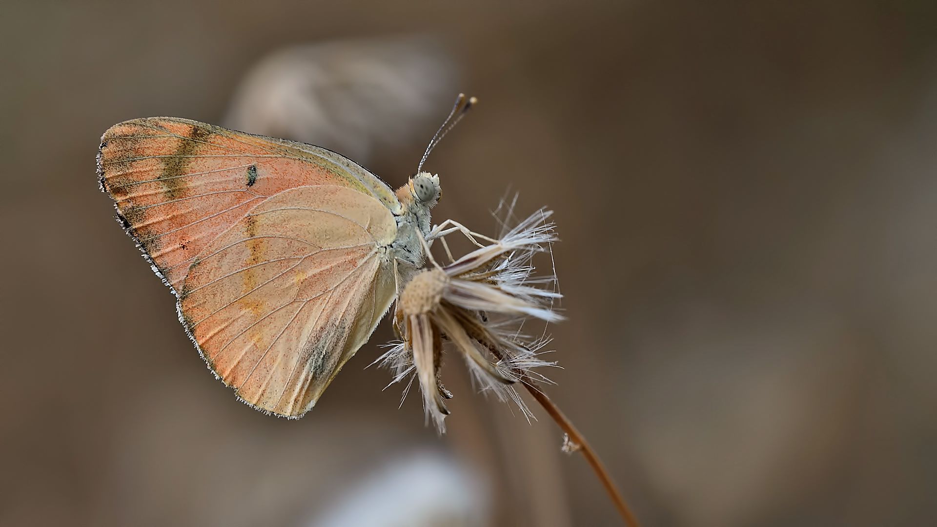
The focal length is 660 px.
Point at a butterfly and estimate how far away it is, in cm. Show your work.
Pixel: (269, 247)
Edge pixels: (97, 154), (387, 309)
Apparent span = √((387 − 97)² + (309 − 154)²) = 329 px
Real span ≈ 2.2 cm
Distance = focal length × real span ÷ apparent span = 660 × 2.2 ÷ 329 = 4.4 cm
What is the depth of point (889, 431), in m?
0.065
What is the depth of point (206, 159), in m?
0.043
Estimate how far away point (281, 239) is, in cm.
4.5
